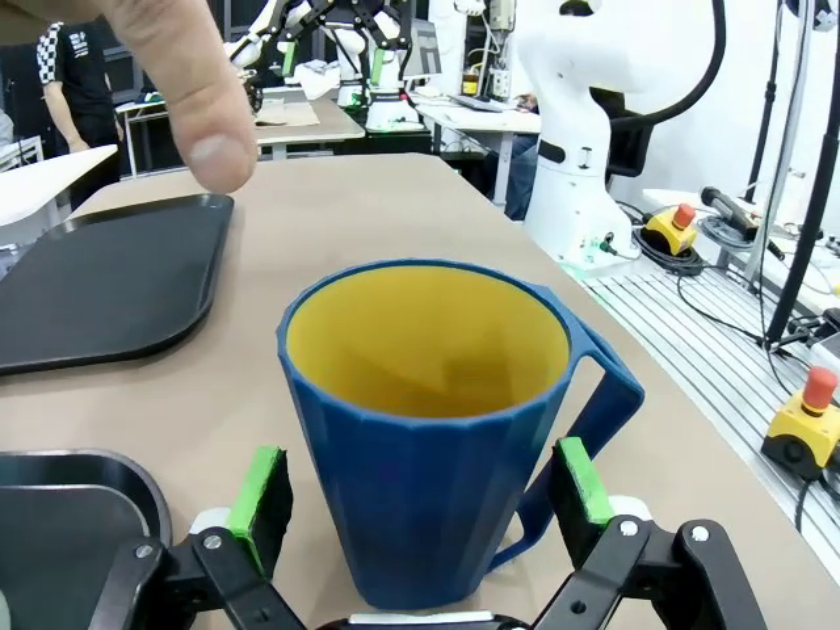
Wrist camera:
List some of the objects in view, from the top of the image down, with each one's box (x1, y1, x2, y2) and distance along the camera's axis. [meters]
- white table: [256, 97, 365, 160], 1.669 m
- white table: [416, 100, 541, 209], 1.813 m
- white table: [116, 101, 168, 178], 3.249 m
- white table: [0, 144, 117, 245], 0.633 m
- white table: [643, 189, 840, 314], 0.704 m
- black tray: [0, 194, 234, 375], 0.371 m
- blue mug: [277, 260, 644, 610], 0.175 m
- black tray: [0, 450, 172, 630], 0.173 m

